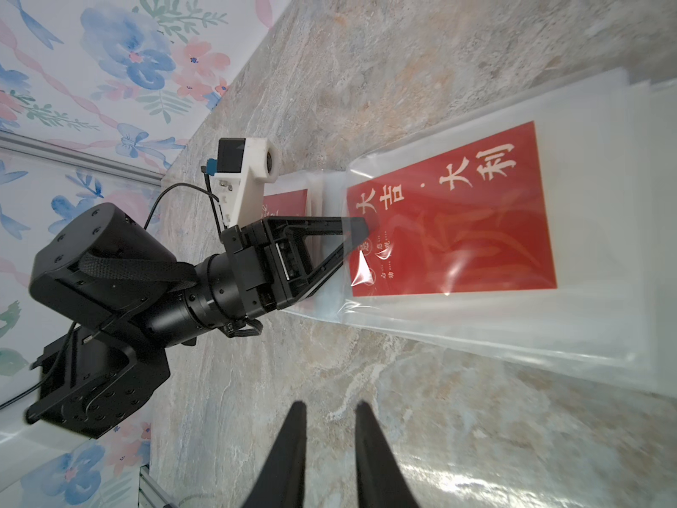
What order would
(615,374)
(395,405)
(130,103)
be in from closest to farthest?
(615,374) → (395,405) → (130,103)

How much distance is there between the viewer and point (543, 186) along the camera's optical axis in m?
0.177

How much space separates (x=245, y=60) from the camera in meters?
0.526

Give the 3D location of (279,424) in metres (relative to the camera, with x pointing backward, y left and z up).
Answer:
(-0.344, 0.072, -0.192)

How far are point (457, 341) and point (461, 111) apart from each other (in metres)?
0.167

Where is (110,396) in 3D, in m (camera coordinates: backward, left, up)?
(-0.220, 0.178, -0.104)

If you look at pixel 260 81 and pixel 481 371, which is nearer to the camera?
pixel 481 371

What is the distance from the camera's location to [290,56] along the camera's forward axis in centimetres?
40.8

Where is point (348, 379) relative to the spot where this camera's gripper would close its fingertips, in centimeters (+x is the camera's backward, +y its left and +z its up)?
(-18.5, -1.0, -6.5)

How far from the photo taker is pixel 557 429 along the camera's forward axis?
17.0cm

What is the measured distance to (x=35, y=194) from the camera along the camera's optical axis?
2.222 ft

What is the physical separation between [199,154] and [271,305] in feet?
1.771

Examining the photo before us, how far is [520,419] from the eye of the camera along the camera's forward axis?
0.183 meters

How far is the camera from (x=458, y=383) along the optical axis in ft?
0.692

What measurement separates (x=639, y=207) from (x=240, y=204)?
0.835 ft

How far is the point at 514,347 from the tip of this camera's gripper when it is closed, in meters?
0.139

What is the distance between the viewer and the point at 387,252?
0.238 metres

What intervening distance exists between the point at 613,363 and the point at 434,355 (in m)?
0.103

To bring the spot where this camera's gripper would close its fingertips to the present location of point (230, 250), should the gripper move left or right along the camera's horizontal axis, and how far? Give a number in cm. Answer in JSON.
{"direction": "left", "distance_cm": 7.9}

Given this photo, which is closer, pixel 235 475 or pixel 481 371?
pixel 481 371

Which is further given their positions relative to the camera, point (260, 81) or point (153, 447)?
point (153, 447)

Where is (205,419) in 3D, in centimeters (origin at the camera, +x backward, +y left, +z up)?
(-48.0, 22.6, -26.2)

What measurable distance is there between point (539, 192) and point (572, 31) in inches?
4.09

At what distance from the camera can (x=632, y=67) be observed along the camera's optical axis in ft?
0.538

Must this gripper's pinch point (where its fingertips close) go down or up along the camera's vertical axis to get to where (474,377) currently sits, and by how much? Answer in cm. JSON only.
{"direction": "down", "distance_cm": 3.2}

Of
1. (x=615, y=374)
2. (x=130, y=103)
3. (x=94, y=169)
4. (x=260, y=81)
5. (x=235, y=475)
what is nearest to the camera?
(x=615, y=374)

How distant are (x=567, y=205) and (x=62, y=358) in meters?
0.373
